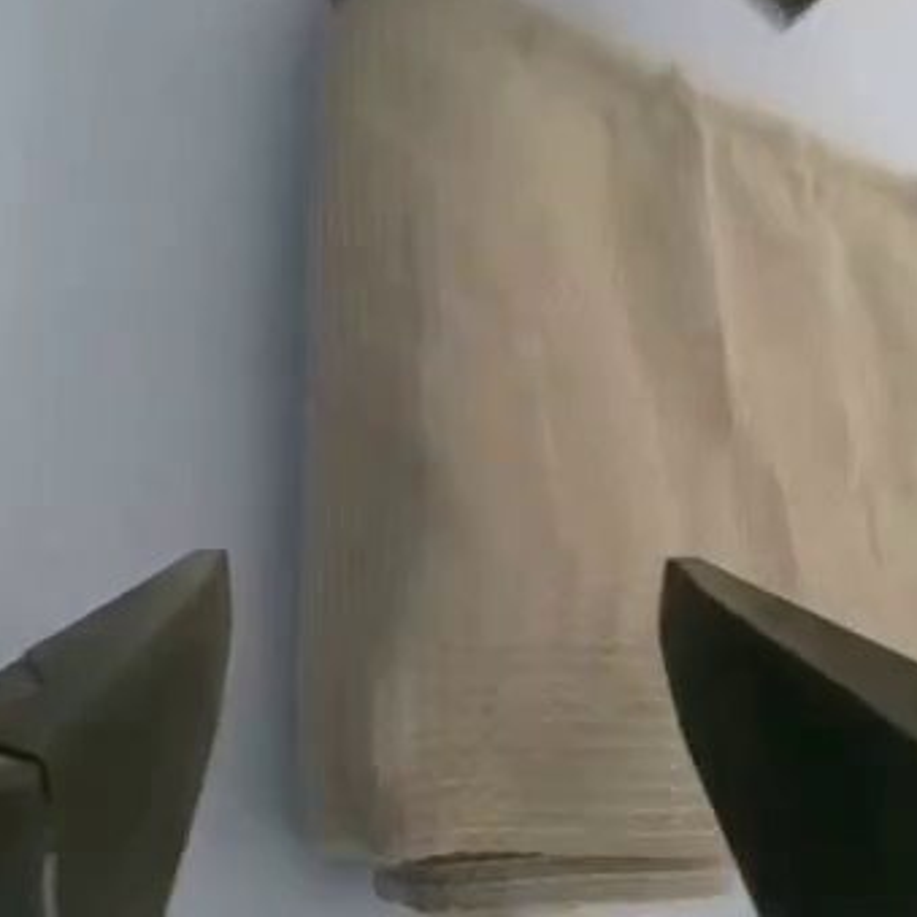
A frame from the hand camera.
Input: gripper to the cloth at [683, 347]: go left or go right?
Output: Right!
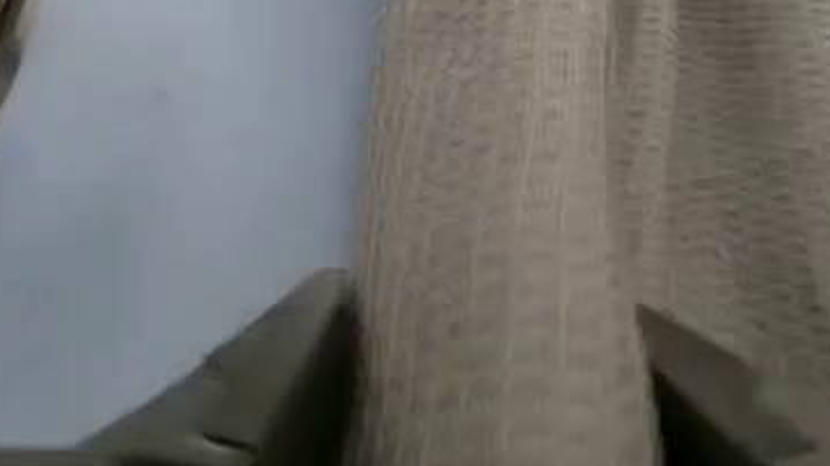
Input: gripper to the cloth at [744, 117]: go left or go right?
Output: Right!
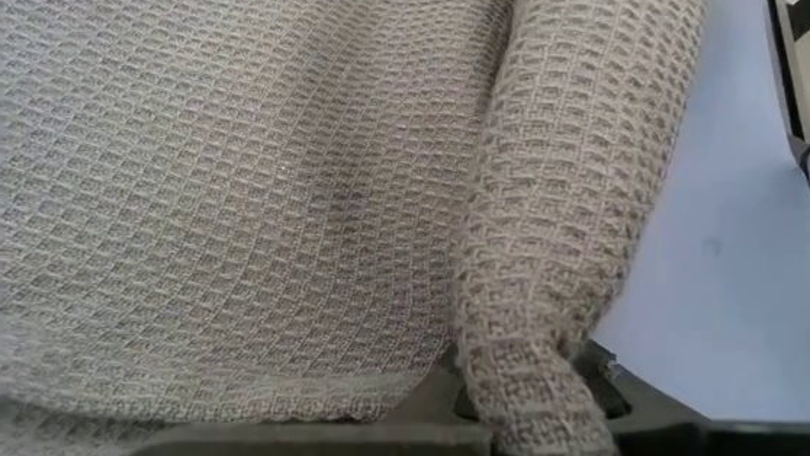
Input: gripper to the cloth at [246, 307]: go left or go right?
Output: Left!
